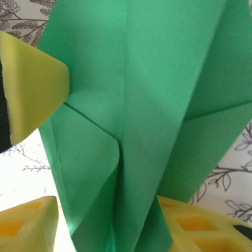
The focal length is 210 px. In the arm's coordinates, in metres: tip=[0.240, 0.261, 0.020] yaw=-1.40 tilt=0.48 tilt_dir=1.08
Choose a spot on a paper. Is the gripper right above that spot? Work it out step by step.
Paper: at (154, 105)
Spot straight below the gripper: (100, 203)
Offset right in the picture ~ 0.025 m
Offset up in the picture ~ 0.045 m
Picture right, in the arm's axes = (cos(yaw), sin(yaw)) = (cos(-1.40), sin(-1.40)) = (0.170, -0.985)
Picture up, in the arm's axes = (-sin(yaw), cos(yaw)) = (0.985, 0.170)
Move = offset right * picture right + offset up * picture up = 0.025 * (0.170, -0.985) + 0.045 * (0.985, 0.170) = (0.049, -0.017) m
New position = tip + move = (0.240, 0.261) + (0.049, -0.017) = (0.289, 0.244) m
Distance to move = sqrt(0.049**2 + (-0.017)**2) = 0.052 m
Lined up (within 0.02 m)? 0.052 >= 0.02, so no
